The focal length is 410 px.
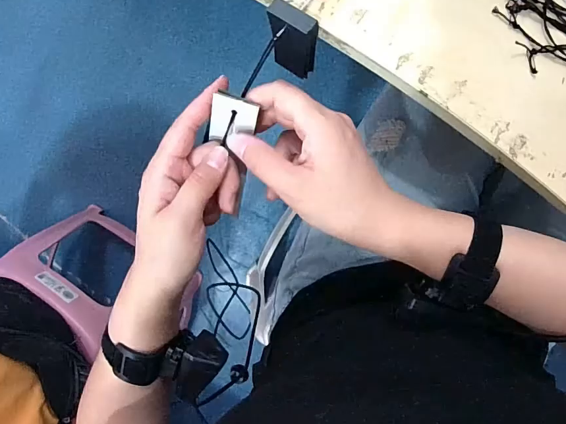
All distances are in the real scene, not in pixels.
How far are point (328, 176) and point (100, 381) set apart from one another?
10.30 inches

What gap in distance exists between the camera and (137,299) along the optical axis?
0.266 meters

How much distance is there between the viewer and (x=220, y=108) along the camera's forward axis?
0.853 feet

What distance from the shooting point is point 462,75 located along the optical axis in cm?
24.5

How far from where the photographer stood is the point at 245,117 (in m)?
0.260

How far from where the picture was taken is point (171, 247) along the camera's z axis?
9.70 inches

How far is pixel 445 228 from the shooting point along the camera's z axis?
244 millimetres

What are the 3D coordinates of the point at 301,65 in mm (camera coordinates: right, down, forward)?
(15, -130, 343)

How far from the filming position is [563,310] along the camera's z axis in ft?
0.703

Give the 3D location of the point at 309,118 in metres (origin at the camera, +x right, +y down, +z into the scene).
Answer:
(0.015, -0.056, 0.240)

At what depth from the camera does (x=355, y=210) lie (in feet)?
0.790

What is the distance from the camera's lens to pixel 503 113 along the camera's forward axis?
0.247m

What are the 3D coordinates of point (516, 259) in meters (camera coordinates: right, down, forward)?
(0.147, 0.033, 0.226)

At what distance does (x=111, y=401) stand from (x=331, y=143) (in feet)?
0.918

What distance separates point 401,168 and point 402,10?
186mm

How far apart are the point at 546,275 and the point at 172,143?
25.7 cm

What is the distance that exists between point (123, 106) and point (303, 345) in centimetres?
83.5
